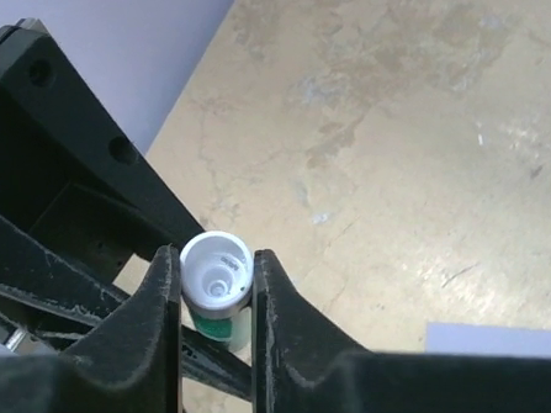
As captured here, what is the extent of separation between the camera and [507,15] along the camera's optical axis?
1.559ft

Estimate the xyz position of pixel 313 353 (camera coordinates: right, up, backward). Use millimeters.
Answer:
(6, -23, -86)

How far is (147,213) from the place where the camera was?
164 millimetres

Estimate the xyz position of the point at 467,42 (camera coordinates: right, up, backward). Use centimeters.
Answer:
(17.0, 14.6, -49.1)

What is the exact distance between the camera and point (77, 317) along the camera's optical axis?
5.92 inches

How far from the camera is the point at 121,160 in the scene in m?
0.167

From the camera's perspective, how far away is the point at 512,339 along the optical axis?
0.395m

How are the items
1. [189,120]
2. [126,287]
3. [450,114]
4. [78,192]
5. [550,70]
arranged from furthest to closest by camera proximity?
[189,120], [126,287], [450,114], [550,70], [78,192]

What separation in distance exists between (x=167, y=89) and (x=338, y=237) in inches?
15.87

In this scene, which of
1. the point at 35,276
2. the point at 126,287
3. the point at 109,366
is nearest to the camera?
the point at 109,366

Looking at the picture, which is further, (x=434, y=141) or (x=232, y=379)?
(x=434, y=141)

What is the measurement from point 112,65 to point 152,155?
0.135 m

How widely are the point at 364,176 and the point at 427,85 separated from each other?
0.328 ft

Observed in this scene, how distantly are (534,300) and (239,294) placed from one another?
1.042 feet

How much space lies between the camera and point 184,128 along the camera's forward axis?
2.357 feet

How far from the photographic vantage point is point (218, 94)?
2.272 ft

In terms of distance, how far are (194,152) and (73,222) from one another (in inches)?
20.17

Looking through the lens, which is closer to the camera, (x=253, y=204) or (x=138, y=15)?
(x=253, y=204)

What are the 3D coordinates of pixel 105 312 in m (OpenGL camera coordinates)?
(-0.050, -0.031, -0.153)

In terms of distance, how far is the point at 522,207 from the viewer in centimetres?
41.9

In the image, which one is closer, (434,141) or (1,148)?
(1,148)

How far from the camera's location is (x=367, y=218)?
1.639 feet

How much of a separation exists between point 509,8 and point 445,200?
0.176 metres
